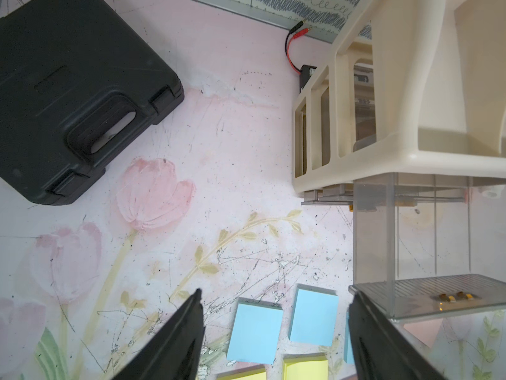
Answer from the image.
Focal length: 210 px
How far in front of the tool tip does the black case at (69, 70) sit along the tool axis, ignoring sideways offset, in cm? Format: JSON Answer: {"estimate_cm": 24.0}
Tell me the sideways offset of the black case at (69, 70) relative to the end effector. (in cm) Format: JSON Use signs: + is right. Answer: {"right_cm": -26.3}
